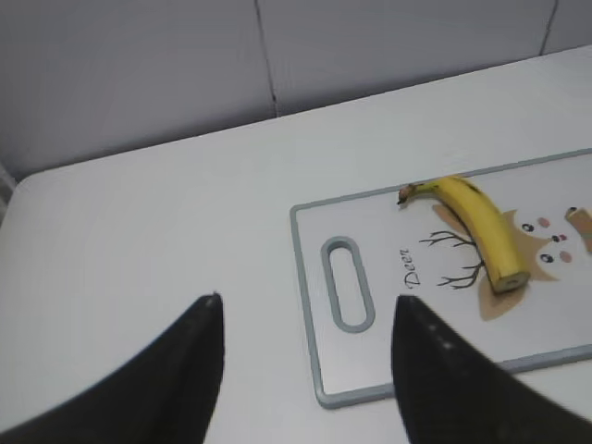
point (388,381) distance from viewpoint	15.3 in
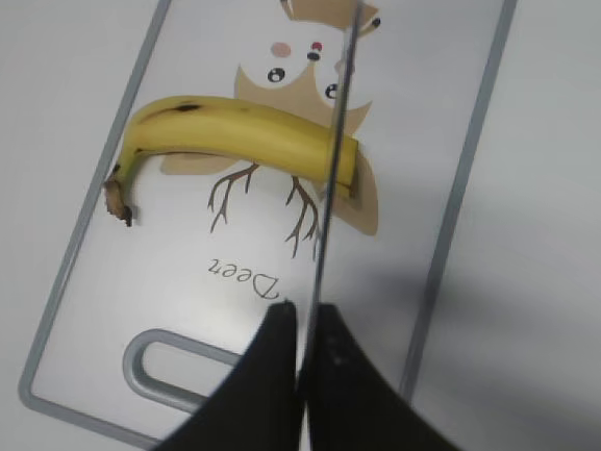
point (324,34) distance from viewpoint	12.9 in
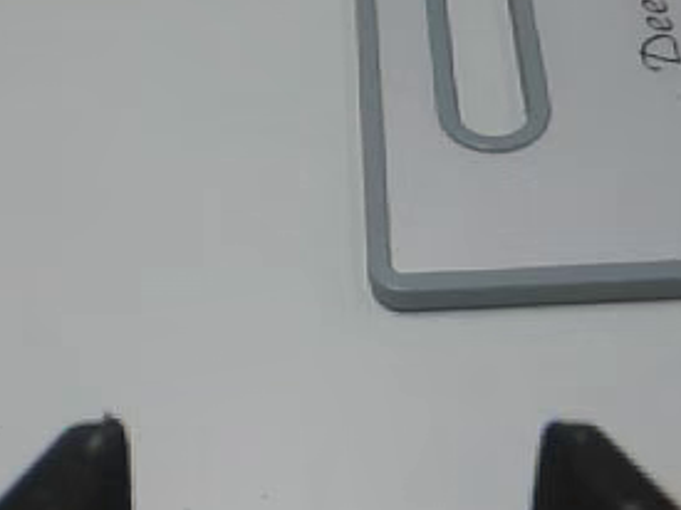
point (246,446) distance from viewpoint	14.6 in
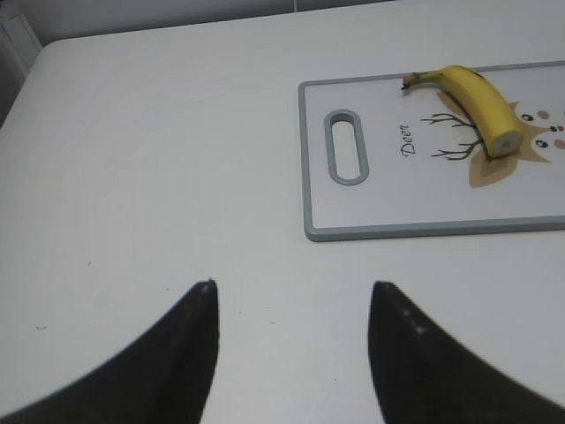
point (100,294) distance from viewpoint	15.0 in
